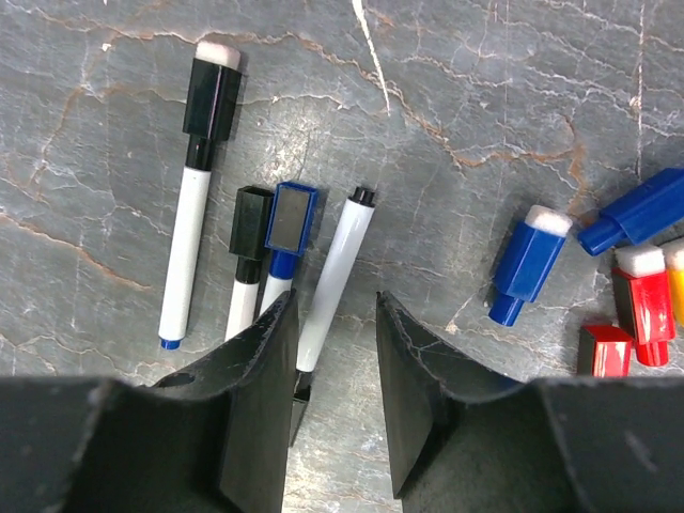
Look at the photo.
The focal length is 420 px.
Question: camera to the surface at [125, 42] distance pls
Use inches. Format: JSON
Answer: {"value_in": 5.7}

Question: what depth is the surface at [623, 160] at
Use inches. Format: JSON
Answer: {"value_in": 5.2}

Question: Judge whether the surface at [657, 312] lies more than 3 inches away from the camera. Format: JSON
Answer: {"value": true}

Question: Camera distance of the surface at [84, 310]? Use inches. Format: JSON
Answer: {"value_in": 6.8}

